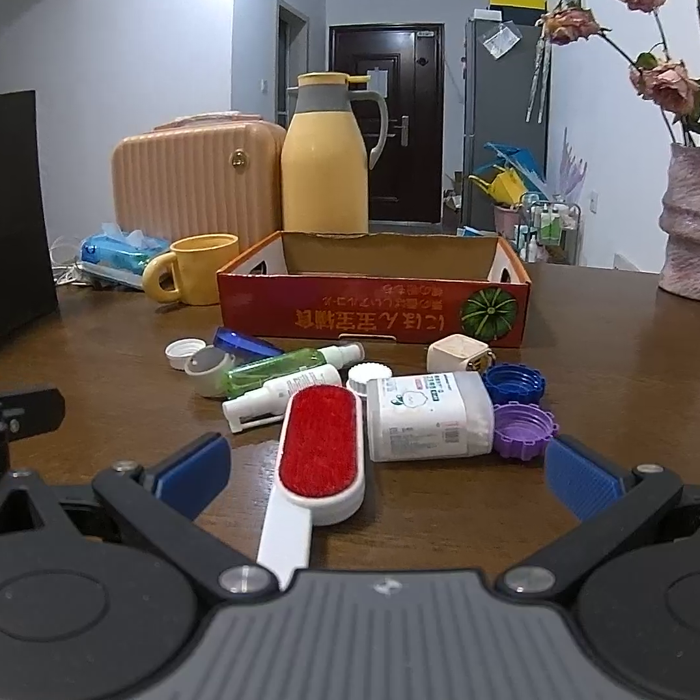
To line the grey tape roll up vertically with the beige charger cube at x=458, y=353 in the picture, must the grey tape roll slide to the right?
yes
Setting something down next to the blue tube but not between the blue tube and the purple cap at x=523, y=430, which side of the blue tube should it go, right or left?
left
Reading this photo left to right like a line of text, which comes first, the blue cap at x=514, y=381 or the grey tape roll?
the grey tape roll
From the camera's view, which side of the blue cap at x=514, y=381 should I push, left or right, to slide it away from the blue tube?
left
